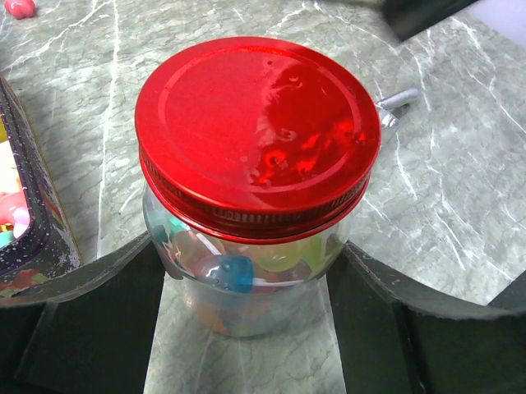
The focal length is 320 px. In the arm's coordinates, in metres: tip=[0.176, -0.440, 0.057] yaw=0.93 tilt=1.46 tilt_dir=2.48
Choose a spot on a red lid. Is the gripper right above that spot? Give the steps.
Red lid: pixel (258, 131)
Going straight down, the gripper lands at: (249, 237)
Offset right in the picture ~ -0.006 m, ignoring height (the point only appears right of the landing spot because of the viewpoint)
Offset up in the picture ~ -0.011 m, ignoring height (the point only appears above the landing spot because of the viewpoint)
Picture right, in the arm's axes = (cos(yaw), sin(yaw)) = (cos(0.93), sin(0.93)) = (0.598, 0.802)
Picture up, in the arm's axes = (-sin(yaw), cos(yaw)) = (-0.802, 0.598)
Move = offset right * picture right + offset up * picture up = -0.006 * (0.598, 0.802) + (-0.011) * (-0.802, 0.598) = (0.005, -0.011) m
Target = tip + move = (0.176, -0.440) + (0.005, -0.011) = (0.181, -0.451) m
Distance to move = sqrt(0.005**2 + (-0.011)**2) = 0.012 m
Lined up (within 0.02 m)? 0.012 < 0.02, so yes
